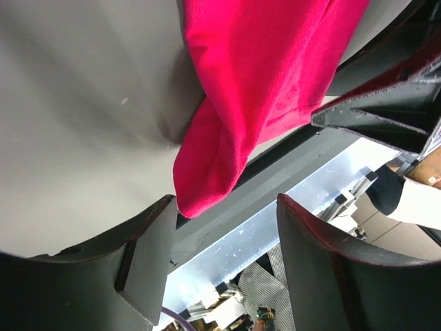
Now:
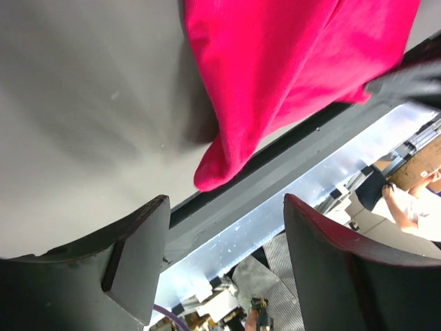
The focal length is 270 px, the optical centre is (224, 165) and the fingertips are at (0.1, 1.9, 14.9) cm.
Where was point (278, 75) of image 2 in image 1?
[268, 87]
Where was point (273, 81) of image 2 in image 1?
[263, 93]
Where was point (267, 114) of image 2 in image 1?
[258, 125]
